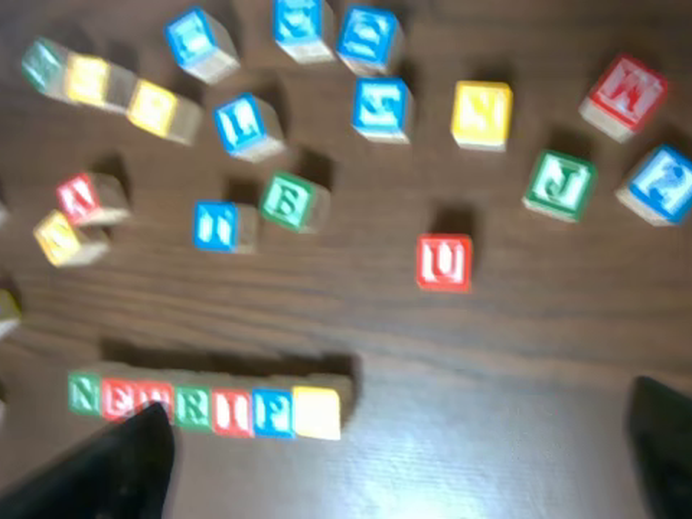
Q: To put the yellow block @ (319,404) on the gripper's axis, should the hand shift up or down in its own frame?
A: Down.
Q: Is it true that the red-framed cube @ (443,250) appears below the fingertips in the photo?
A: No.
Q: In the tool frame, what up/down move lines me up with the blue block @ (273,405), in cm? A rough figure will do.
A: Down: 14 cm.
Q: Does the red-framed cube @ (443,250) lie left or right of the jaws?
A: Right.
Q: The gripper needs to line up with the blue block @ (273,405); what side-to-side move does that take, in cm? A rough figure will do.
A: Left: 7 cm.
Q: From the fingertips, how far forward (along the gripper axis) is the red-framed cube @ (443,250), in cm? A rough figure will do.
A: 18 cm.
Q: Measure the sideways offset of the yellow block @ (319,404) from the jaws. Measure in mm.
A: Left: 43 mm.
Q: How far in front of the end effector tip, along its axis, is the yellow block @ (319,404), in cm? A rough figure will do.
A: 16 cm.
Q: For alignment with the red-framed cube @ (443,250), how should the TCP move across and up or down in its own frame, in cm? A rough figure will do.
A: Right: 3 cm and down: 4 cm.
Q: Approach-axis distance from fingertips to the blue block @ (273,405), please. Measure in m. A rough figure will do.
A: 0.17 m.
